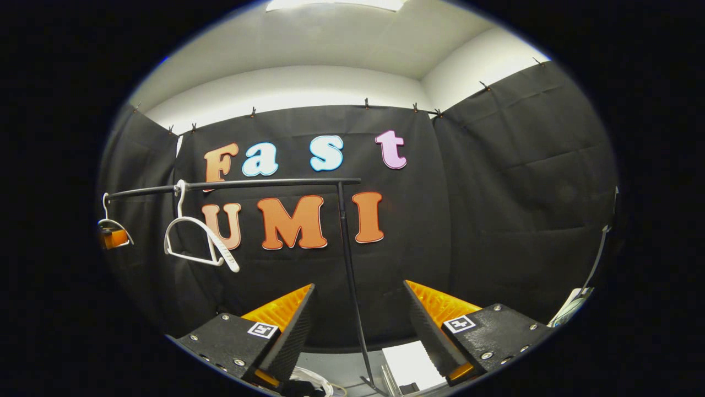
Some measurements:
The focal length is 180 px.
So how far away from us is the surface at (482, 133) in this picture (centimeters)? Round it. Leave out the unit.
95
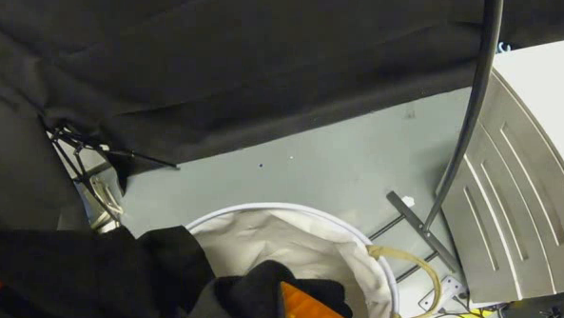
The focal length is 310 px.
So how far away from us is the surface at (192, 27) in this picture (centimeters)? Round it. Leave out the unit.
65
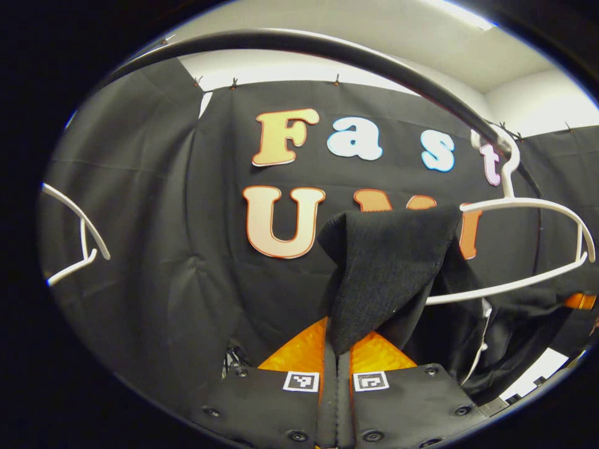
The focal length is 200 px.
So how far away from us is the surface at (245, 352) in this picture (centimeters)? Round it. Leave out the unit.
84
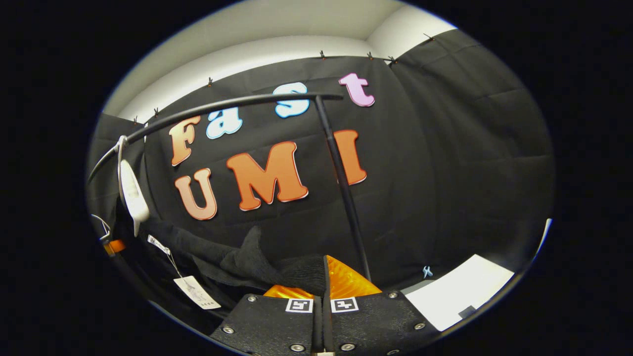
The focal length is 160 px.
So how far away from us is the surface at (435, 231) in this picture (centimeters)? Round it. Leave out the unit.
86
